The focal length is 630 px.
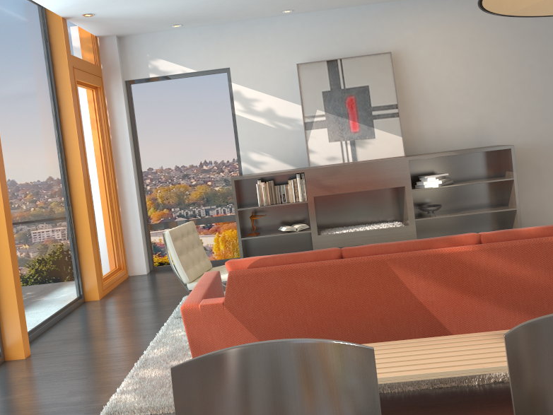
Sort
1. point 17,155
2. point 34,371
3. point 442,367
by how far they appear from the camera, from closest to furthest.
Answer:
point 442,367, point 34,371, point 17,155

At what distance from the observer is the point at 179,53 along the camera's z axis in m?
8.13

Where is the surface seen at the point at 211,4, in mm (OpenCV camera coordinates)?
(-731, -2291, 6989)

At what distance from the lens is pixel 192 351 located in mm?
3591

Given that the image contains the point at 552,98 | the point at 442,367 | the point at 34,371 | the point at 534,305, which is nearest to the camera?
the point at 442,367

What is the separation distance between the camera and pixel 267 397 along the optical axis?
1.57 metres

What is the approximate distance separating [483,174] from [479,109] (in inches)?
33.0

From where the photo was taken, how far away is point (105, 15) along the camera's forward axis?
6869 millimetres

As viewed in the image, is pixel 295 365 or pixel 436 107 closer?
pixel 295 365

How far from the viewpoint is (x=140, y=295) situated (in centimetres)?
701

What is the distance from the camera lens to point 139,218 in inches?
324

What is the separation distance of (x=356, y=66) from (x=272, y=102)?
1171mm

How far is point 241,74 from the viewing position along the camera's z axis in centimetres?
814

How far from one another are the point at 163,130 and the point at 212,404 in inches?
279

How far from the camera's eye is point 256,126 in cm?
820

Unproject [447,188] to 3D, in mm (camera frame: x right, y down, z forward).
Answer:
(2179, -246, 8066)

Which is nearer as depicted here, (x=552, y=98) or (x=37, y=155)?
(x=37, y=155)

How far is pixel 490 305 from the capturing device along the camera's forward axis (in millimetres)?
3499

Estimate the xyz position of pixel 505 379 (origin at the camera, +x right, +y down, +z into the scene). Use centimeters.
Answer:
(128, 96, 358)

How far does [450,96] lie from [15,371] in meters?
6.01

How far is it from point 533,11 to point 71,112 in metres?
6.45

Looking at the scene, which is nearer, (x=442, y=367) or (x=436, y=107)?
(x=442, y=367)

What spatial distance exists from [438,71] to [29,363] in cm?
593
